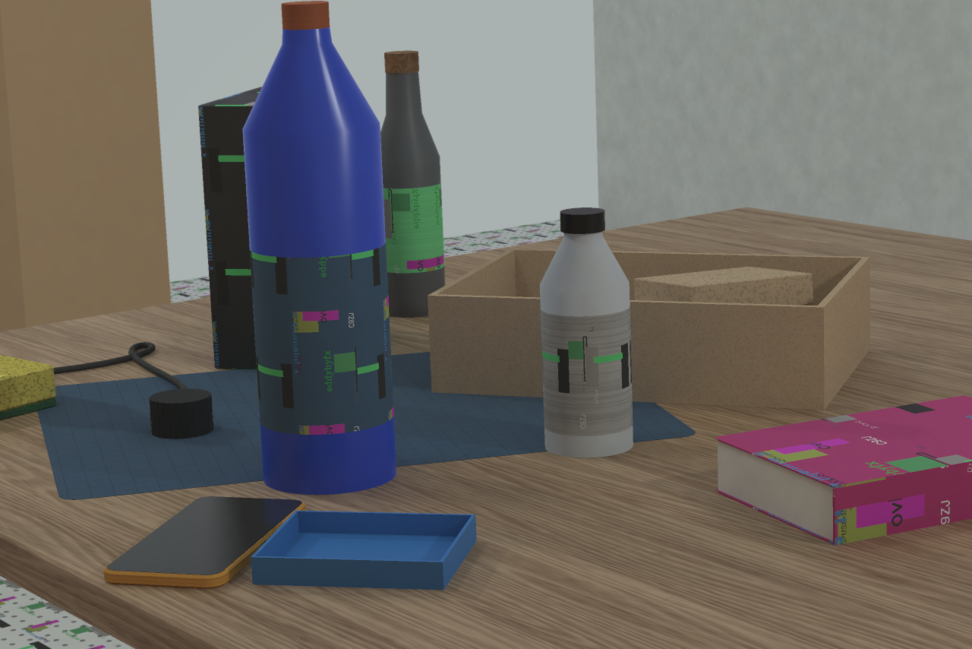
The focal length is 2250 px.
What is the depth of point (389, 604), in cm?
123.3
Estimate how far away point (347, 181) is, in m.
1.41
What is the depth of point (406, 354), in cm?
184.3
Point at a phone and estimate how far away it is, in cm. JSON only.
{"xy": [202, 543], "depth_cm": 132.7}
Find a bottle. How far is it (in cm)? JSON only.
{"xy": [318, 269], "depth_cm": 141.8}
